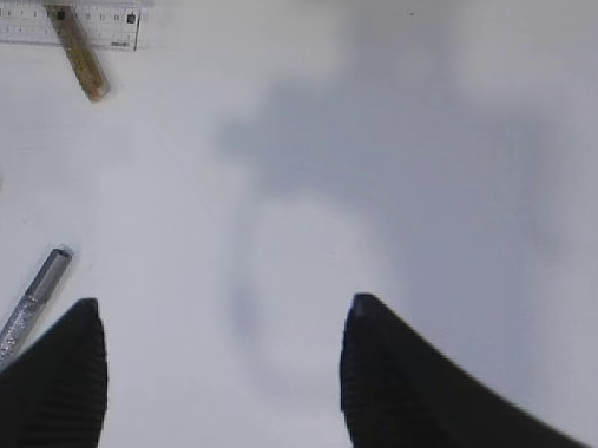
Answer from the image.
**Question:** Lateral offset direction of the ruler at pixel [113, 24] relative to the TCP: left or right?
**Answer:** Pretty sure it's left.

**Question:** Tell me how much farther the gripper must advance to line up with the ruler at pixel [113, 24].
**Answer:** Approximately 272 millimetres.

